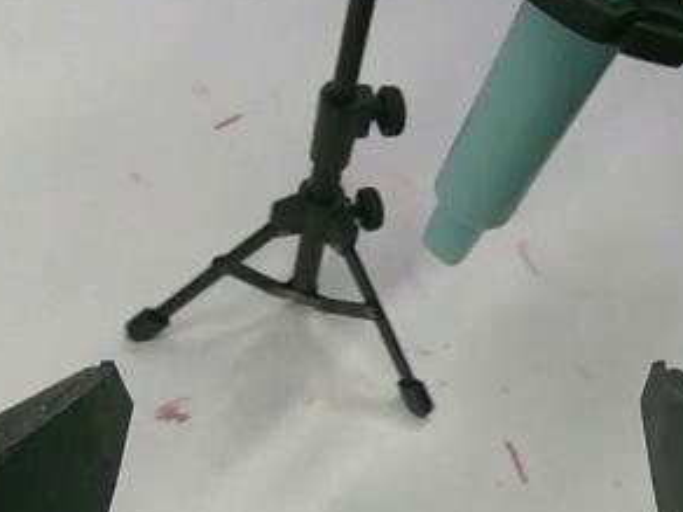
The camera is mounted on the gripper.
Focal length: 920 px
Can the camera see the tripod stand right now? Answer: Yep
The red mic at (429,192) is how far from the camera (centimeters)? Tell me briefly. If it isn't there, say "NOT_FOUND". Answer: NOT_FOUND
